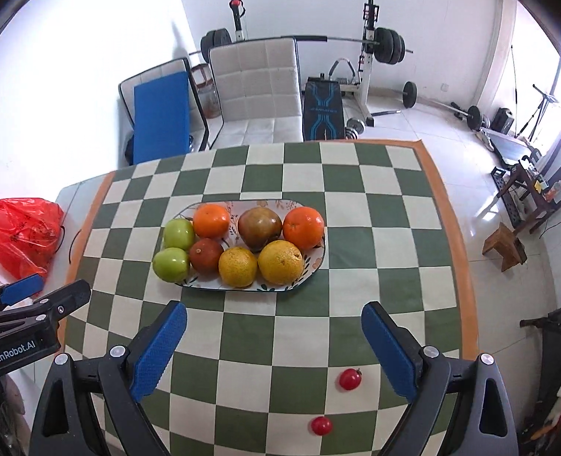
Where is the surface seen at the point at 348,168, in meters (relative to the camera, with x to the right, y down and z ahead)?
(0.140, -0.123, 0.447)

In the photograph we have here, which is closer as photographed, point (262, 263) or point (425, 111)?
point (262, 263)

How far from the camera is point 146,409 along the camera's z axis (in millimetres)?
240

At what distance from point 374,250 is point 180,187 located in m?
0.410

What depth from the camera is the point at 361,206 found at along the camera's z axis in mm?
399

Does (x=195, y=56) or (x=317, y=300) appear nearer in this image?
(x=317, y=300)

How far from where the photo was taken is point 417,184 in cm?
41.7

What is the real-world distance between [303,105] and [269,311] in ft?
5.270

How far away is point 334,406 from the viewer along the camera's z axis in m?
0.242

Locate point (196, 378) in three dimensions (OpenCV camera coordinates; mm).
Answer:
(-126, 227, 274)

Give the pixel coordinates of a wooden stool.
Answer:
[503,247]

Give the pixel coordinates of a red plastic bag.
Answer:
(21, 232)

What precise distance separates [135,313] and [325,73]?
7.275ft

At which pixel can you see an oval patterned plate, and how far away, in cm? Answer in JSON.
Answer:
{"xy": [313, 264], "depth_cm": 32.9}

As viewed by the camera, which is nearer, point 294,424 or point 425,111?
point 294,424

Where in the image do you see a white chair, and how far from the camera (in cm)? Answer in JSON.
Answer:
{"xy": [256, 88], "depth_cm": 92.3}

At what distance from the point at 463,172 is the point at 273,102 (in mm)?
1562

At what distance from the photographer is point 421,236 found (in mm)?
360

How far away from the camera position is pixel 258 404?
25.2 centimetres

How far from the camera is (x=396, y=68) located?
1.603 meters

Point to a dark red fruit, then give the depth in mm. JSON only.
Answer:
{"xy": [205, 255], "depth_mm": 309}

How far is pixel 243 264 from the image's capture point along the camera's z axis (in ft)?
0.984
